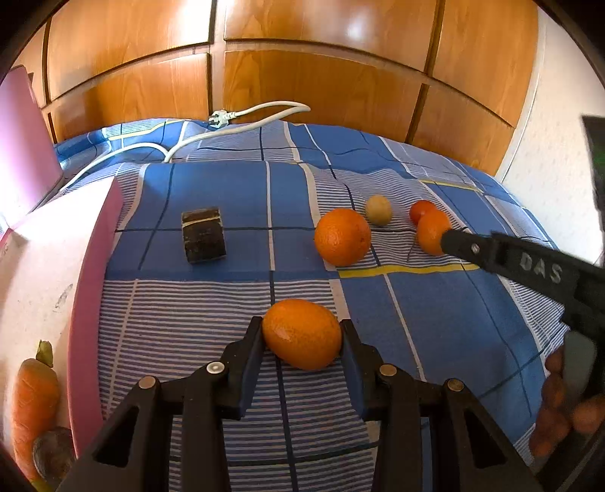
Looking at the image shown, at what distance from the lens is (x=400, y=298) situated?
145 millimetres

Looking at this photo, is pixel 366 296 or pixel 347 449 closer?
pixel 347 449

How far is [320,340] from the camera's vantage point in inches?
3.87

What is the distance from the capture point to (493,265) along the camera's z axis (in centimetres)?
7.4

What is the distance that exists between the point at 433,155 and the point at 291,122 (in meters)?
0.289

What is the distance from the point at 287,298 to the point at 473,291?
6.13 inches

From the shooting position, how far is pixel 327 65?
28.0 centimetres

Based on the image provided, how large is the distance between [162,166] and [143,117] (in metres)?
0.229

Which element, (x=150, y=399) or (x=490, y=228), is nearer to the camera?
(x=150, y=399)

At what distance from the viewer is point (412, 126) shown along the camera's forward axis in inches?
15.04

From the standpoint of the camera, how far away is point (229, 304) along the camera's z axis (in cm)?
12.9

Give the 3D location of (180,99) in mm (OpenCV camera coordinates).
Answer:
(-202, -276, 279)

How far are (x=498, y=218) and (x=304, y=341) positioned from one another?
14.36 inches

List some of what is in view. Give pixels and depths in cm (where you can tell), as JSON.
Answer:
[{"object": "blue checked cover", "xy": [434, 322], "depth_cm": 13.5}, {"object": "white power cable", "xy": [259, 122]}, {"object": "carrot", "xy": [32, 408]}, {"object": "small orange fruit", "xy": [302, 333], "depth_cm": 9.8}, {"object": "pink-walled box", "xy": [90, 302]}, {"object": "yellowish round fruit", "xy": [378, 210], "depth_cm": 19.0}]

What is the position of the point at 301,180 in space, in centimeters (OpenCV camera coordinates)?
(0.1, -8.1, 21.5)

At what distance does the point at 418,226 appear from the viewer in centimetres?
17.7

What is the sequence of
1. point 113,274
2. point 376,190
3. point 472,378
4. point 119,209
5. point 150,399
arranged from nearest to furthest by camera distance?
1. point 150,399
2. point 472,378
3. point 113,274
4. point 119,209
5. point 376,190

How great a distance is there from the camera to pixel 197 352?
0.346 ft
